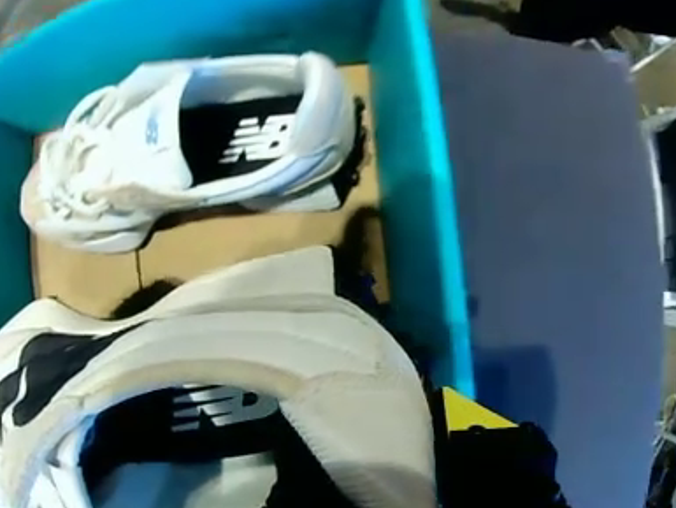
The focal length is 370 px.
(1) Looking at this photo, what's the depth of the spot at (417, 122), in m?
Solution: The camera is 0.16 meters from the spot at (417, 122).
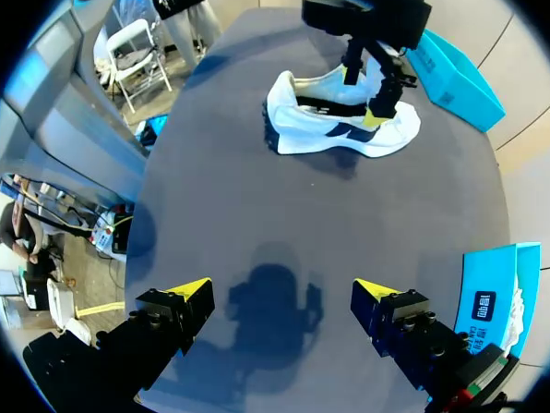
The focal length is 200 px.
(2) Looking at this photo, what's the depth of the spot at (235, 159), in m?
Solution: The camera is 0.30 meters from the spot at (235, 159).
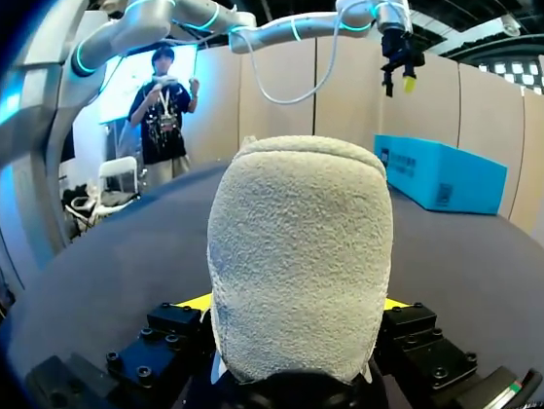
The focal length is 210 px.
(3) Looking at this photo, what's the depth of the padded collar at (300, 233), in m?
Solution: The camera is 0.06 meters from the padded collar at (300, 233).
